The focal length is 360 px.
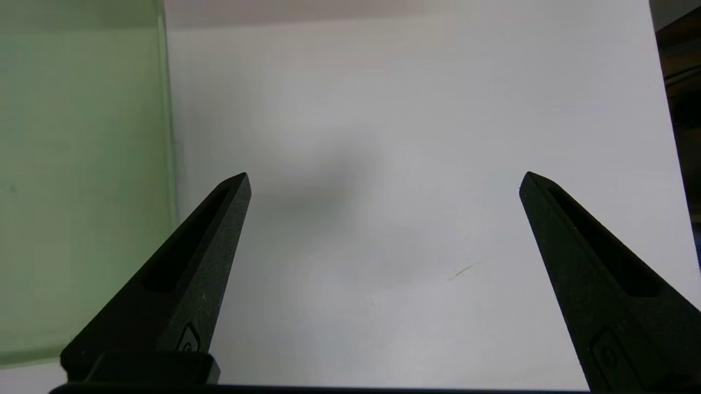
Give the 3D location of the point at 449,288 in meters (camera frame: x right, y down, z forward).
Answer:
(0.072, 0.067, 0.266)

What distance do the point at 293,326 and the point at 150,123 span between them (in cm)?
17.9

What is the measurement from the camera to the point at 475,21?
0.963ft

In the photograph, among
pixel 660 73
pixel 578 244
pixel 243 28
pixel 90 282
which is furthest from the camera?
pixel 660 73

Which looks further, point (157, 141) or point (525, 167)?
point (525, 167)

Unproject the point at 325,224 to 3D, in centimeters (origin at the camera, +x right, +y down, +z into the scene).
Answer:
(-2.1, 1.8, 26.2)

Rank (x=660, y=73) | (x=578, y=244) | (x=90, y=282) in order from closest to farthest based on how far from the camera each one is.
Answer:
(x=578, y=244)
(x=90, y=282)
(x=660, y=73)

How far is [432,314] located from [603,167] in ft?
0.61

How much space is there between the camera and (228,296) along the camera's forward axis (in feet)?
0.82

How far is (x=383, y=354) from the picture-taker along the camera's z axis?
10.07 inches

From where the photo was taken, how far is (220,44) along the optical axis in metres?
0.27

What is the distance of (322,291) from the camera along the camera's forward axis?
10.10 inches

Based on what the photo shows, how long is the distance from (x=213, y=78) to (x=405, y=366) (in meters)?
0.26

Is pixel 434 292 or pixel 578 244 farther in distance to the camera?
pixel 434 292

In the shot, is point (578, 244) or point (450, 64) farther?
point (450, 64)

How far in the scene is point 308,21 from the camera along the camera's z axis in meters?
0.28

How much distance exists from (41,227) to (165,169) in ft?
0.29

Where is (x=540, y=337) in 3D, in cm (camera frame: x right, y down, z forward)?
(14.3, 10.6, 26.8)

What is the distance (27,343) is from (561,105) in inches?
16.85

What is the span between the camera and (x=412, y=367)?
0.842 feet

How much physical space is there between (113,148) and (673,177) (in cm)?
44.3

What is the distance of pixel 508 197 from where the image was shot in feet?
0.92

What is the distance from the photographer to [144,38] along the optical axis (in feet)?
0.86
